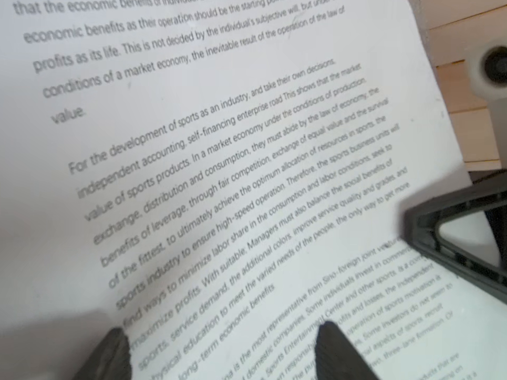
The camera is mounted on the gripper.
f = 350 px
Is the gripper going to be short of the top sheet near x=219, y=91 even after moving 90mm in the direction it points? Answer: no
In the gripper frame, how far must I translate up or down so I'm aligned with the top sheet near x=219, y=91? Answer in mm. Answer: 44mm up
